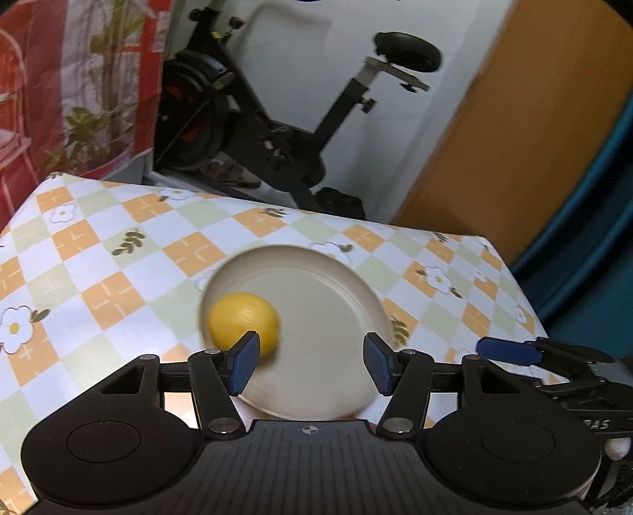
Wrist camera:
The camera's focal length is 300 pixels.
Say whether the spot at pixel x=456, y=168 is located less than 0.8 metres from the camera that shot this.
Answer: yes
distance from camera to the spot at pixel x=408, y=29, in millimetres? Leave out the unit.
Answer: 758
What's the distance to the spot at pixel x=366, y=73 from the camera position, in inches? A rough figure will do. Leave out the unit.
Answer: 28
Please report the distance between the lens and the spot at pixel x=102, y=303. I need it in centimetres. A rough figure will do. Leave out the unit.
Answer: 24
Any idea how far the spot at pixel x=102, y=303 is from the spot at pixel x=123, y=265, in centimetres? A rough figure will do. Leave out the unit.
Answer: 5
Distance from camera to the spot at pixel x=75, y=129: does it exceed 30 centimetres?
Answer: yes
